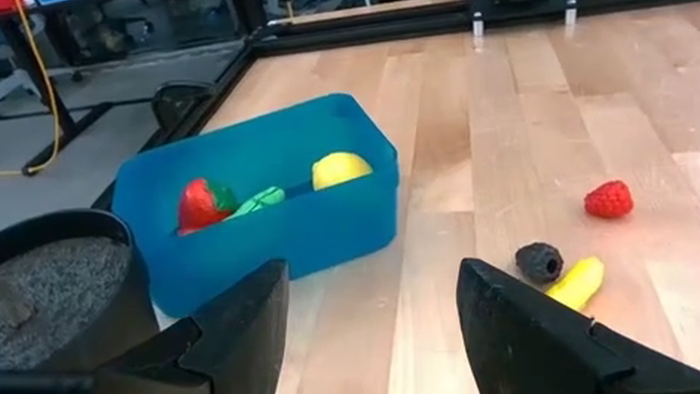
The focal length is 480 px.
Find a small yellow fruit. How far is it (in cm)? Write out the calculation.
Pixel: (333, 168)
Opposite edges: (312, 176), (363, 160)
Apparent size = sqrt((363 - 312)^2 + (176 - 160)^2) = 53 px
Real size: about 3.9 cm
Distance = focal length * real size / apparent size = 480 * 3.9 / 53 = 35.3 cm
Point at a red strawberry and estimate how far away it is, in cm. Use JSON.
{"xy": [607, 201], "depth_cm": 29.8}
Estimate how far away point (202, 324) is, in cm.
7.1
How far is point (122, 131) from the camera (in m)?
2.706
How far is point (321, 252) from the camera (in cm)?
31.0
